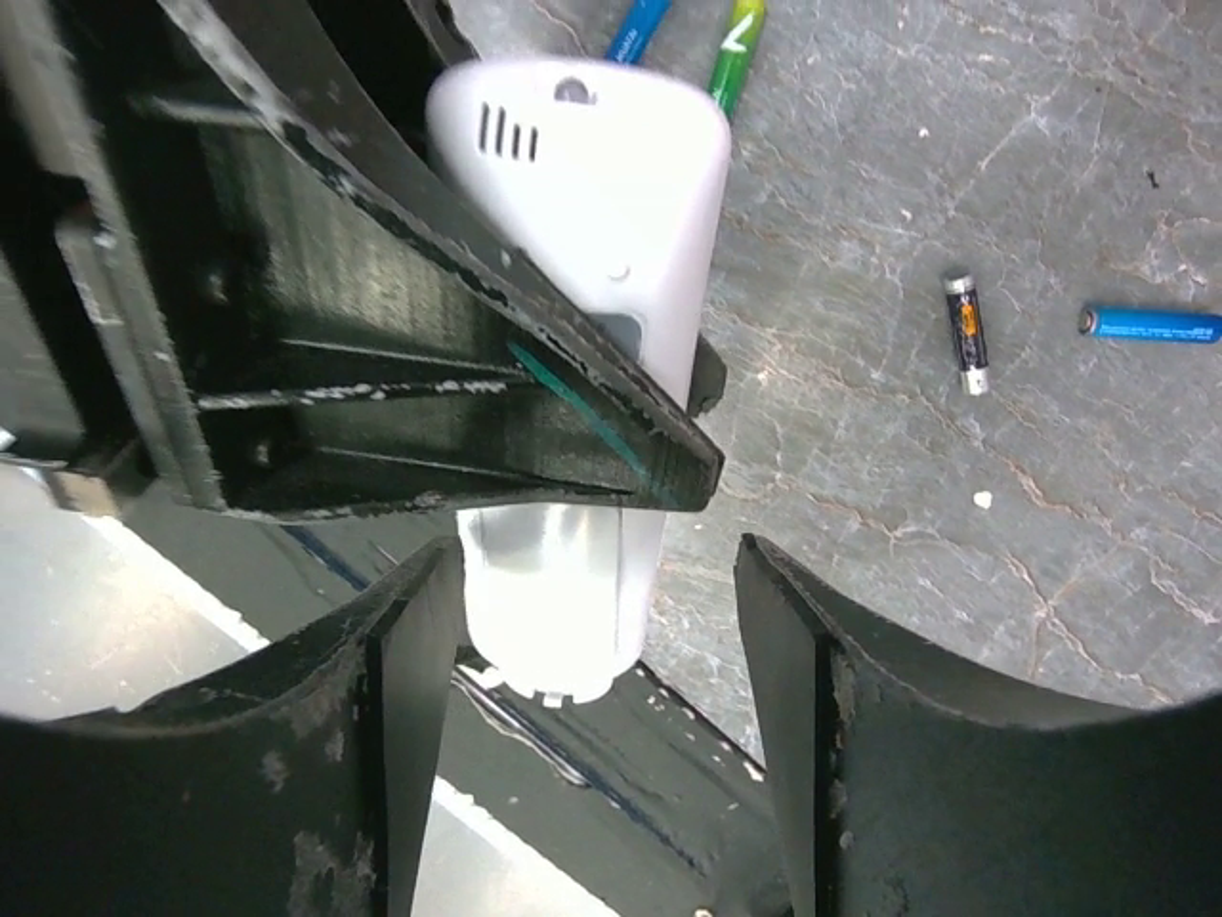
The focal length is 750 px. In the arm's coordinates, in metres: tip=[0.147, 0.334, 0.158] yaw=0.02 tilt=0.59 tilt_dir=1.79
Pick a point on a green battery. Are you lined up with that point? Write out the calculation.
Green battery: pixel (728, 81)
Going straight down, the gripper lands at: (596, 551)
Offset right in the image ≈ 0.026 m
Offset up in the image ≈ 0.106 m
Image right, in the arm's axes = (cos(yaw), sin(yaw)) = (cos(0.02), sin(0.02)) = (1.000, 0.020)
Image up, in the arm's axes = (-sin(yaw), cos(yaw)) = (-0.020, 1.000)
Move = offset right × image right + offset up × image up = 0.026 × (1.000, 0.020) + 0.106 × (-0.020, 1.000) = (0.024, 0.107) m
Target = tip + move = (0.147, 0.334) + (0.024, 0.107) = (0.171, 0.441) m
Distance to move = √(0.024² + 0.107²) = 0.110 m
Lined up (within 0.02 m)? 0.110 ≥ 0.02, so no
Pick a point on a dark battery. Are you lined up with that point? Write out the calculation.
Dark battery: pixel (961, 285)
Going straight down, the gripper lands at: (596, 551)
Offset right in the image ≈ 0.108 m
Offset up in the image ≈ 0.043 m
Image right, in the arm's axes = (cos(yaw), sin(yaw)) = (cos(0.02), sin(0.02)) = (1.000, 0.020)
Image up, in the arm's axes = (-sin(yaw), cos(yaw)) = (-0.020, 1.000)
Move = offset right × image right + offset up × image up = 0.108 × (1.000, 0.020) + 0.043 × (-0.020, 1.000) = (0.107, 0.045) m
Target = tip + move = (0.147, 0.334) + (0.107, 0.045) = (0.254, 0.379) m
Distance to move = √(0.107² + 0.045²) = 0.116 m
Lined up (within 0.02 m)? 0.116 ≥ 0.02, so no
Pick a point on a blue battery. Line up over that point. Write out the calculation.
Blue battery: pixel (1100, 319)
Going straight down, the gripper lands at: (596, 551)
Offset right in the image ≈ 0.156 m
Offset up in the image ≈ 0.032 m
Image right, in the arm's axes = (cos(yaw), sin(yaw)) = (cos(0.02), sin(0.02)) = (1.000, 0.020)
Image up, in the arm's axes = (-sin(yaw), cos(yaw)) = (-0.020, 1.000)
Move = offset right × image right + offset up × image up = 0.156 × (1.000, 0.020) + 0.032 × (-0.020, 1.000) = (0.155, 0.035) m
Target = tip + move = (0.147, 0.334) + (0.155, 0.035) = (0.302, 0.369) m
Distance to move = √(0.155² + 0.035²) = 0.159 m
Already lined up (within 0.02 m)? 0.159 ≥ 0.02, so no
